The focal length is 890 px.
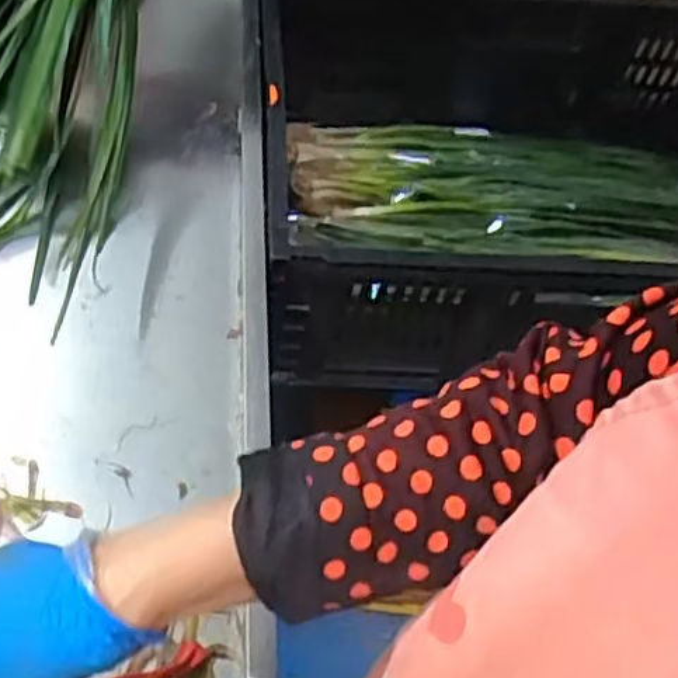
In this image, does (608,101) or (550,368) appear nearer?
(550,368)

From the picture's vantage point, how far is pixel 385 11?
105.7 centimetres

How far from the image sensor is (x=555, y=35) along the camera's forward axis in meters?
1.00

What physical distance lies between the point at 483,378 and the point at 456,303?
39.8cm

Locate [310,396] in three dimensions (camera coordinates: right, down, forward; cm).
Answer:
(-3.0, 5.7, 85.9)

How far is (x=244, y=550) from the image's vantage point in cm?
37.6

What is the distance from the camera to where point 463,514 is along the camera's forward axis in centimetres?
38.5

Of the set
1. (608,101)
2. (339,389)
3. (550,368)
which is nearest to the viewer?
(550,368)

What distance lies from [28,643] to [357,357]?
0.52 meters

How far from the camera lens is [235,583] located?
0.37m

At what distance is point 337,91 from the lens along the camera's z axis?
103.9 cm

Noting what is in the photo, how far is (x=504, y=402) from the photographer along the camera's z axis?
0.40m

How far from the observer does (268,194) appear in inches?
28.47

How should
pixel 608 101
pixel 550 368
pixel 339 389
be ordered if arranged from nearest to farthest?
1. pixel 550 368
2. pixel 339 389
3. pixel 608 101

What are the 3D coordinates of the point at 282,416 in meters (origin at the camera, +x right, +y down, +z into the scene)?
(-0.058, 0.076, 0.860)

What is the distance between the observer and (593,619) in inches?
10.29

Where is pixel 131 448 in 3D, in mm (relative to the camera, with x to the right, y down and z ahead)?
(-151, 80, 624)

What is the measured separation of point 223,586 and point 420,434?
109mm

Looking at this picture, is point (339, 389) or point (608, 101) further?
point (608, 101)

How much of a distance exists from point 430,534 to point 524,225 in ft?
2.07

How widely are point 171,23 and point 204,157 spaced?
371 millimetres

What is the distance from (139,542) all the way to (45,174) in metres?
0.46
